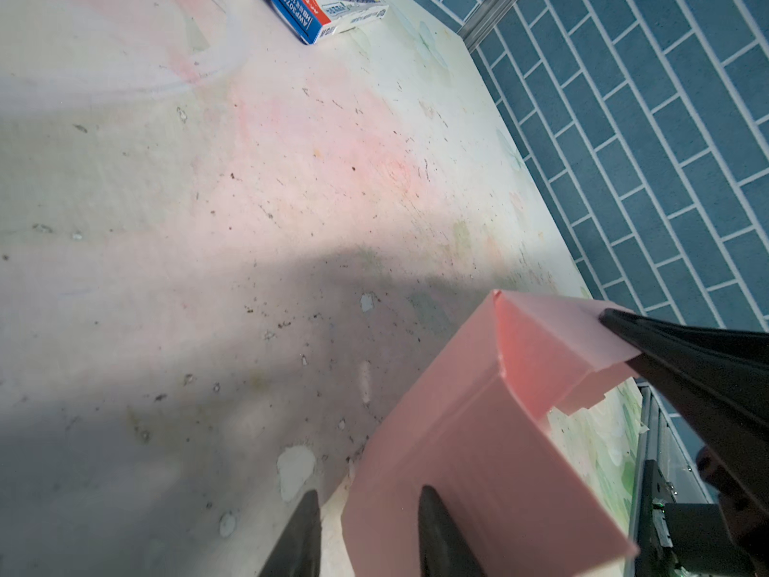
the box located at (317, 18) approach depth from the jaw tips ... 27.3 centimetres.
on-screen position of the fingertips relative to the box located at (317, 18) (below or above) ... Below.
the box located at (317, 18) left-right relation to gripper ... Left.
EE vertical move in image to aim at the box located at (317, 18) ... Up.
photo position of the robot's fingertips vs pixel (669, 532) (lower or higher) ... Higher.
